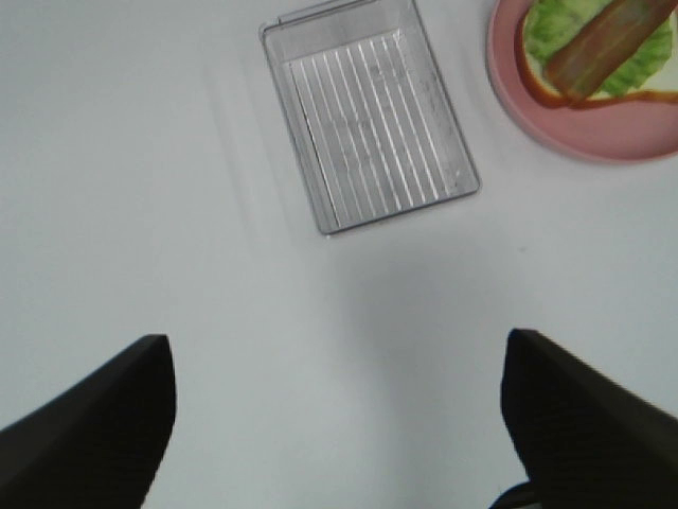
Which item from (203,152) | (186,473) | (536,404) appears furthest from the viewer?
(203,152)

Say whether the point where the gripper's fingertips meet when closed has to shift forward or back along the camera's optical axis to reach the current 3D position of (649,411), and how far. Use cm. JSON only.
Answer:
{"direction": "back", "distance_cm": 3.7}

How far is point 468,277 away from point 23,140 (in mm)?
418

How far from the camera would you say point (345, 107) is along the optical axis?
1.550 ft

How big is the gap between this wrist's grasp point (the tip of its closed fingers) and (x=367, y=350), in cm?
31.8

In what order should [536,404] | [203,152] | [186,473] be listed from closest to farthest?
[536,404] < [186,473] < [203,152]

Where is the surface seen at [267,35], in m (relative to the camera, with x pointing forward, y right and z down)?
(0.443, -0.059, -0.165)

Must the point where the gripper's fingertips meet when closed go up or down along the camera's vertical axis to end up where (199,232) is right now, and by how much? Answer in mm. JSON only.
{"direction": "up", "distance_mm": 30}

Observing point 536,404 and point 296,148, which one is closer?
point 536,404

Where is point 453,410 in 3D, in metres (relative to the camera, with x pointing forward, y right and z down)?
(0.418, 0.093, 0.143)

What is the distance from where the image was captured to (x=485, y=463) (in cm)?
40.9

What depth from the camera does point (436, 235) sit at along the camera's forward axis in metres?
0.446

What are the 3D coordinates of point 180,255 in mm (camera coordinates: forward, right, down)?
(455, -136, 21)

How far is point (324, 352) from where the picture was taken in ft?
1.419

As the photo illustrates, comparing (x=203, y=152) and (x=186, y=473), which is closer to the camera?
(x=186, y=473)

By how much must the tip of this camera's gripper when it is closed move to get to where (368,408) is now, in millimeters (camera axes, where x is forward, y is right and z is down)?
(301, 25, 111)

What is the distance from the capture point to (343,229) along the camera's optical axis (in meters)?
0.447

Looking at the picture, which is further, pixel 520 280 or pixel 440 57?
pixel 440 57

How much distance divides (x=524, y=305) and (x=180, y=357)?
28.8 cm

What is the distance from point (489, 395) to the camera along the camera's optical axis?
41.8 centimetres

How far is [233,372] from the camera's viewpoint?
434 millimetres

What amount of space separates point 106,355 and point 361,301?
0.719 feet

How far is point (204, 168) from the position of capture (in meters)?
0.469

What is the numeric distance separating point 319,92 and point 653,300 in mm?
330

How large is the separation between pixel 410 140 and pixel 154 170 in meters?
0.231

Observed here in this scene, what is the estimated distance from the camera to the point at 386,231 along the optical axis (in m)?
0.449

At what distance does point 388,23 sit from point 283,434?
0.370m
